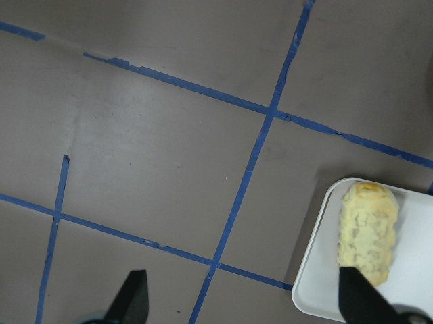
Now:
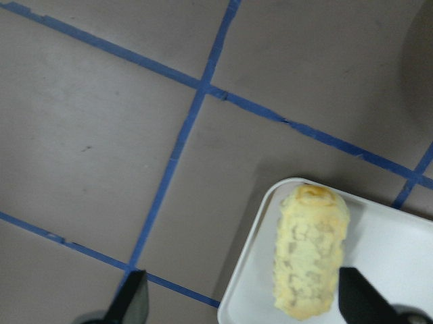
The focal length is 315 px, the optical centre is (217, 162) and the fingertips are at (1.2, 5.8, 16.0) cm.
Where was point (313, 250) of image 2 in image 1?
[372, 233]
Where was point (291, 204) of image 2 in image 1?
[353, 198]
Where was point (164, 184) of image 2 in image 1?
[241, 191]
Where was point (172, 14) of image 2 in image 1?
[244, 59]
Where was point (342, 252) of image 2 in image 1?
[395, 233]
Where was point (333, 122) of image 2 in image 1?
[376, 131]
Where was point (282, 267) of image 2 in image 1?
[348, 249]
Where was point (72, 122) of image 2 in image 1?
[164, 148]
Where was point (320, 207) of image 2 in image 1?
[375, 199]
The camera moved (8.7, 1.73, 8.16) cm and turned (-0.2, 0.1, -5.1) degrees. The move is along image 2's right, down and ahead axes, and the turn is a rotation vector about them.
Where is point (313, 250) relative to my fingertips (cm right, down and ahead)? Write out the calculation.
Same point in image 1: (372, 233)
Lens distortion: small
Without the rotation = (372, 233) rotated by (0.2, -0.1, 5.1) degrees = (364, 245)
Disparity in x = 364 - 313 = 51 px
Pixels from centre = 364 - 217 = 147 px
Depth = (focal length * move right - pixels from centre * move ahead) / disparity = (315 * 8.7 - 147 * 8.16) / 51 = (2740.5 - 1199.52) / 51 = 1540.98 / 51 = 30.2 cm
Right of the camera = (x - centre x) * depth / focal length = (313 - 217) * 30.2 / 315 = 9.2 cm
Down from the camera = (y - centre y) * depth / focal length = (250 - 162) * 30.2 / 315 = 8.4 cm
Offset = (right, down, depth) - fingertips = (9.2, 8.4, 30.2) - (1.2, 5.8, 16.0) = (8.0, 2.6, 14.2) cm
Is that point where the fingertips would close? no
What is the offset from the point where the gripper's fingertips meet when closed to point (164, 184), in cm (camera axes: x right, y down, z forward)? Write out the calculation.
Same point in image 1: (241, 191)
Lens distortion: small
Without the rotation = (241, 191) rotated by (0.2, -0.1, 5.1) degrees = (238, 192)
Disparity in x = 238 - 164 = 74 px
Pixels from centre = 238 - 217 = 21 px
Depth = (focal length * move right - pixels from centre * move ahead) / disparity = (315 * 8.7 - 21 * 8.16) / 74 = (2740.5 - 171.36) / 74 = 2569.14 / 74 = 34.7 cm
Right of the camera = (x - centre x) * depth / focal length = (164 - 217) * 34.7 / 315 = -5.8 cm
Down from the camera = (y - centre y) * depth / focal length = (184 - 162) * 34.7 / 315 = 2.4 cm
Offset = (right, down, depth) - fingertips = (-5.8, 2.4, 34.7) - (1.2, 5.8, 16.0) = (-7.0, -3.4, 18.7) cm
Is that point where the fingertips would close? no
